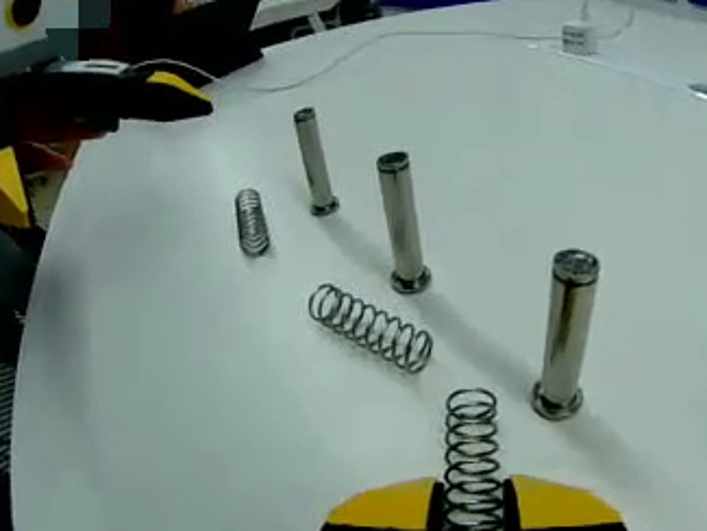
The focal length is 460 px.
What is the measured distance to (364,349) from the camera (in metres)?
0.170

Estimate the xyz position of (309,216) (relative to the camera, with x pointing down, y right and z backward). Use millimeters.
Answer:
(-27, -25, -255)

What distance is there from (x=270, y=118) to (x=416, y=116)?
0.483 ft

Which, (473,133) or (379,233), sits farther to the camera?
(473,133)

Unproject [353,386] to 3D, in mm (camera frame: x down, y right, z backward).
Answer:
(42, -1, -158)

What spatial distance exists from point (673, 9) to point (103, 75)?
2428mm

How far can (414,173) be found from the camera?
0.894 feet

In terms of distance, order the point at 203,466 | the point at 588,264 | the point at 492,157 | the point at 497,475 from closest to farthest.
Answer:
the point at 588,264, the point at 497,475, the point at 203,466, the point at 492,157

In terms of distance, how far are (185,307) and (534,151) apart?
0.736 ft

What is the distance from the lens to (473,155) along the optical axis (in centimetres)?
27.8

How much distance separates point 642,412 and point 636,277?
0.070 metres

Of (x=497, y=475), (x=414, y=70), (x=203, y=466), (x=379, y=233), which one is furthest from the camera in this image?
(x=414, y=70)

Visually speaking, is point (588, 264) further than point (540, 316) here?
No

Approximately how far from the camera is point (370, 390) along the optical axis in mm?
155

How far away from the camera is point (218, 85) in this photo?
23.87 inches

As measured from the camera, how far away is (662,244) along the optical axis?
177mm

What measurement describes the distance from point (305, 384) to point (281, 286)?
0.060 meters

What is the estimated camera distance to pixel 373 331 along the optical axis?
0.577ft

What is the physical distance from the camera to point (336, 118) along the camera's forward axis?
1.251ft

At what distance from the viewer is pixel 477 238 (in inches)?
8.26

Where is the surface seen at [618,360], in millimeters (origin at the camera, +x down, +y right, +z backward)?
(34, 90, -138)

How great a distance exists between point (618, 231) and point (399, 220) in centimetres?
11.0

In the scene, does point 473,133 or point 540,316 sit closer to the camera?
point 540,316
